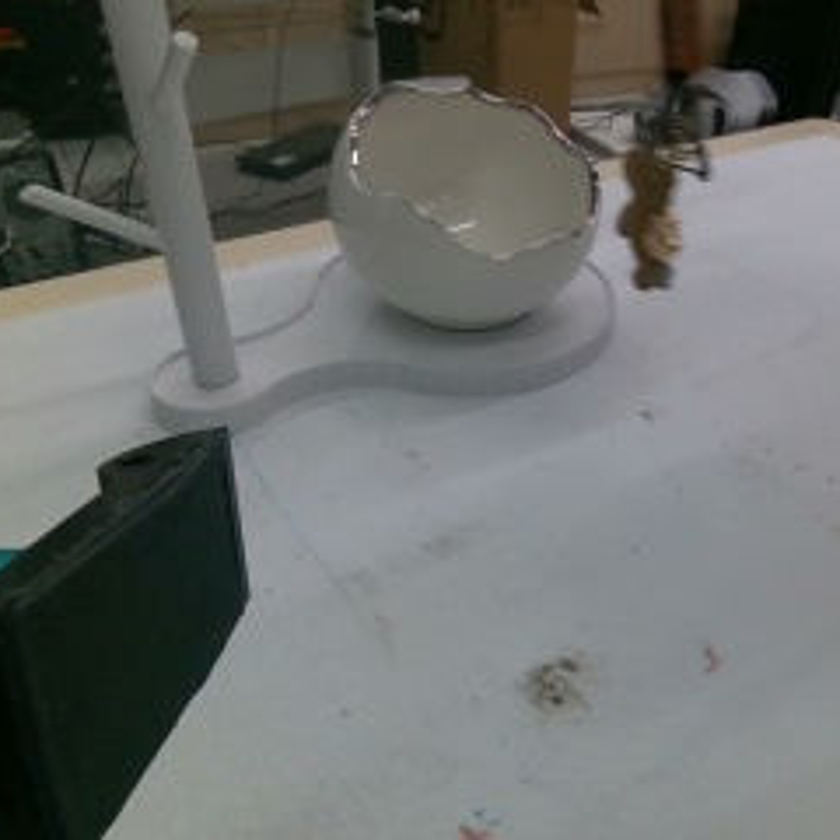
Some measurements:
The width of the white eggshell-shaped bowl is 13.1 centimeters.
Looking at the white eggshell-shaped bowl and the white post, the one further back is the white eggshell-shaped bowl.
